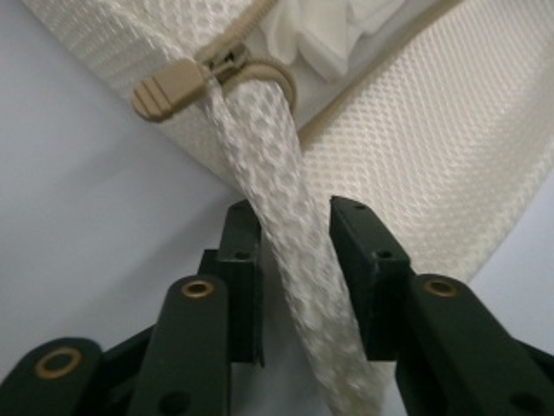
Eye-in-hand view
estimated depth of pixel <437, 115> - 0.16 m
pixel <115, 382> z distance from camera - 0.06 m
pixel <385, 273> depth (from camera) - 0.07 m
depth to pixel <381, 146> - 0.14 m
est. distance pixel <115, 382> to pixel <385, 273> - 0.05 m
pixel <521, 247> observed depth - 0.14 m
pixel <196, 56>/pixel <66, 123> farther from lens - Pixel <66, 123>
